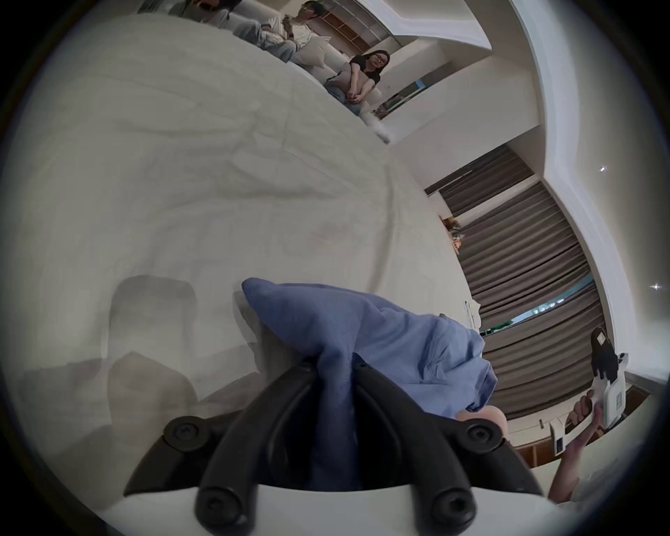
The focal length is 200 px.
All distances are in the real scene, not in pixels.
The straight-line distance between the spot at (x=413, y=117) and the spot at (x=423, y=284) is 2.095 m.
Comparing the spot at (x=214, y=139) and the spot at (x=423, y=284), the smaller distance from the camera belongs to the spot at (x=214, y=139).
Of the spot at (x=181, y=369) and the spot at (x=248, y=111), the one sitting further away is the spot at (x=248, y=111).
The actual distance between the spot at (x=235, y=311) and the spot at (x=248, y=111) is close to 0.273 m.
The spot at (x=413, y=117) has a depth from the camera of 1.561 m.
